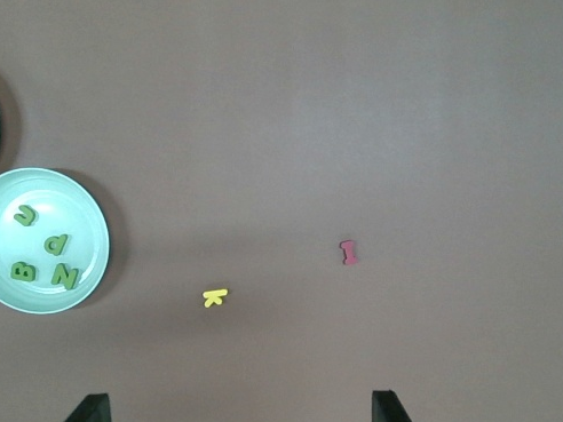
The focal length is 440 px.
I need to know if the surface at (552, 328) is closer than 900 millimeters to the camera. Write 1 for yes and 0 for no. 1
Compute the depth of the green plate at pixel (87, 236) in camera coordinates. 597 millimeters
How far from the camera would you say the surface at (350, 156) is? 601 millimeters
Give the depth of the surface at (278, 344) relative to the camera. 617 millimeters
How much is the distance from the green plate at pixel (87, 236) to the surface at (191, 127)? 206 millimeters
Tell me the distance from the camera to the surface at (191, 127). 597 millimeters
